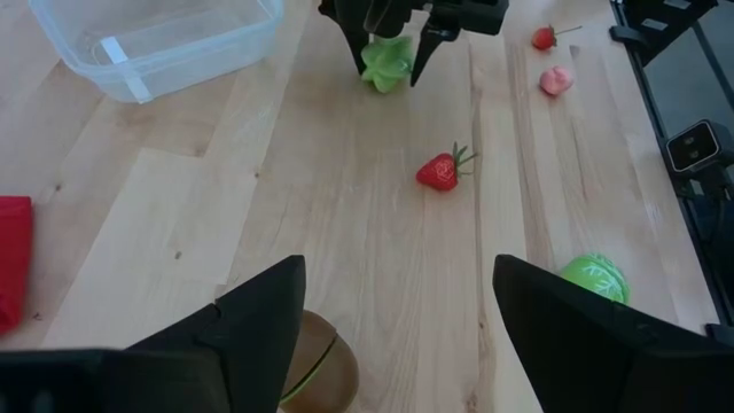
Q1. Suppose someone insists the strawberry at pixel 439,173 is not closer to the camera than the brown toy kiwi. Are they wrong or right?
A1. right

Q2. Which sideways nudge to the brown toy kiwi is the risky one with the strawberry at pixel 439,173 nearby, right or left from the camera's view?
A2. right

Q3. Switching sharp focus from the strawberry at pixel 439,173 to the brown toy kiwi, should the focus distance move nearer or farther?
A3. nearer

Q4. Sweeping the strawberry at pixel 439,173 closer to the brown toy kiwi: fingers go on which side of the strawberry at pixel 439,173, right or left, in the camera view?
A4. right

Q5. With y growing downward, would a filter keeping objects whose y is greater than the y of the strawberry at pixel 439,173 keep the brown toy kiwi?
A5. yes

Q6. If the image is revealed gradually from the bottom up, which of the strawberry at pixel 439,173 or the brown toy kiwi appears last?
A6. the strawberry

